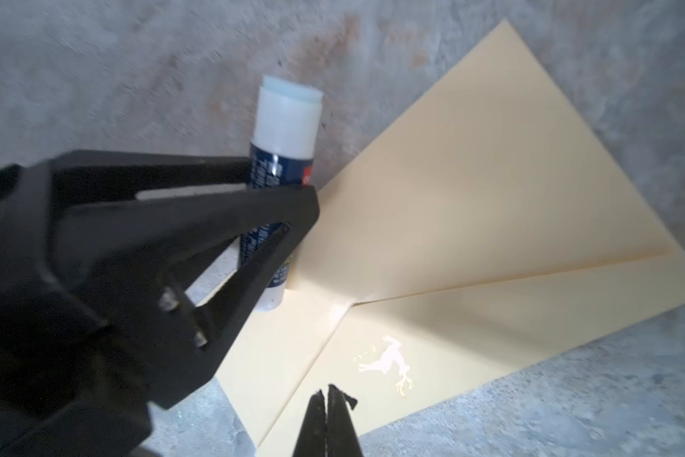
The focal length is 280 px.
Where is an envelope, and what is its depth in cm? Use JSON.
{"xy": [488, 248], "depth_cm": 11.6}
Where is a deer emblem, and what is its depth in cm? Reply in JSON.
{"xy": [390, 355], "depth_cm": 13.9}
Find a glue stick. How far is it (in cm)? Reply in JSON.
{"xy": [289, 104], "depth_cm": 9.6}
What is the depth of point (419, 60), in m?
0.114
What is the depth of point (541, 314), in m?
0.112
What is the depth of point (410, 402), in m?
0.139
